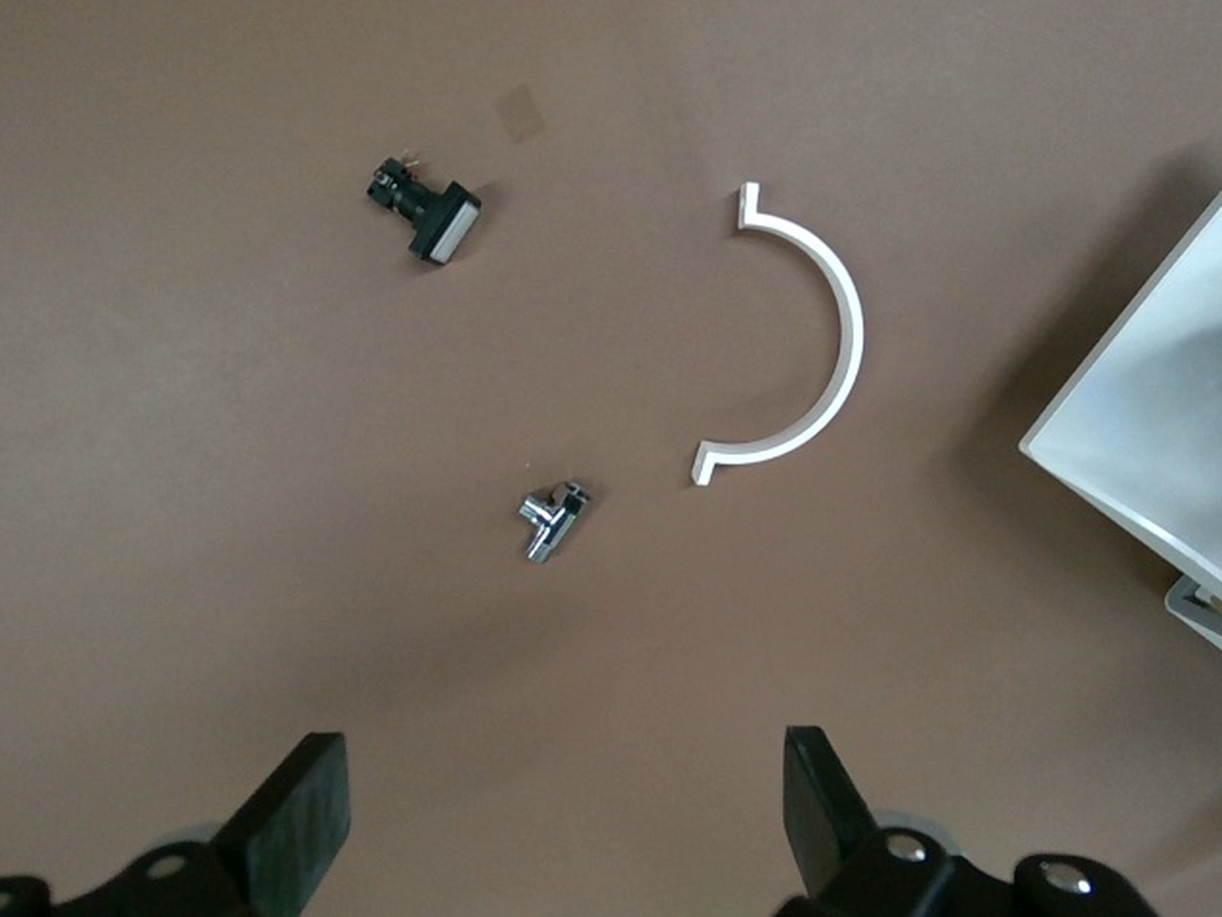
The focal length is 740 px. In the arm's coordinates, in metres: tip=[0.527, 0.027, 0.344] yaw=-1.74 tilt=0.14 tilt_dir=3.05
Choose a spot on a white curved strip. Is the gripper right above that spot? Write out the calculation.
White curved strip: at (715, 453)
Going straight down, the gripper lands at: (595, 439)
Offset right in the picture ≈ 0.079 m
Offset up in the picture ≈ -0.007 m
Picture right, in the arm's axes = (cos(yaw), sin(yaw)) = (cos(-1.74), sin(-1.74)) = (-0.168, -0.986)
Picture up, in the arm's axes = (-sin(yaw), cos(yaw)) = (0.986, -0.168)
Move = offset right × picture right + offset up × picture up = 0.079 × (-0.168, -0.986) + (-0.007) × (0.986, -0.168) = (-0.020, -0.077) m
Goal = tip + move = (0.527, 0.027) + (-0.020, -0.077) = (0.507, -0.050) m
Length of the move = √((-0.020)² + (-0.077)²) = 0.080 m
Lined up (within 0.02 m)? 0.080 ≥ 0.02, so no
